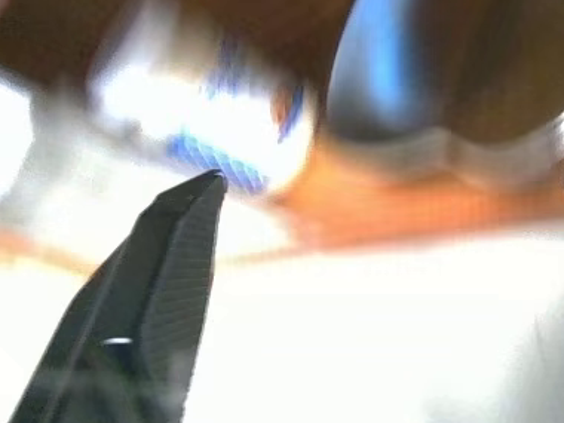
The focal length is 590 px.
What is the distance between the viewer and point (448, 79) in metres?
0.219

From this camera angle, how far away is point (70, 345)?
0.073 meters

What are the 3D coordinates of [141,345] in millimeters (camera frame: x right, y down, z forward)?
(-16, 16, 73)

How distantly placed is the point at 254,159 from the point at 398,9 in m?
0.099

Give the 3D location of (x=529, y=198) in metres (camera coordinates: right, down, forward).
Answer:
(0.080, -0.004, 0.181)

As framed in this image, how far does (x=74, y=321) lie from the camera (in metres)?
0.076

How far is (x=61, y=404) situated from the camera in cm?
6.8

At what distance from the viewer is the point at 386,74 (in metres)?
0.240

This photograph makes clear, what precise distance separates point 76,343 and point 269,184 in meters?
0.227

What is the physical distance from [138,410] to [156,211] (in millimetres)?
29

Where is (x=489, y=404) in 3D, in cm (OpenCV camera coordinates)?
(6.3, 5.9, 17.8)

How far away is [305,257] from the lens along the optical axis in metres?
0.272

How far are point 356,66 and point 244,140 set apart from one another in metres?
0.067

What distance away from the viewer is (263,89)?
287 mm

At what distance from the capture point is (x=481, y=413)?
0.179 m

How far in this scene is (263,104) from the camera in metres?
0.285
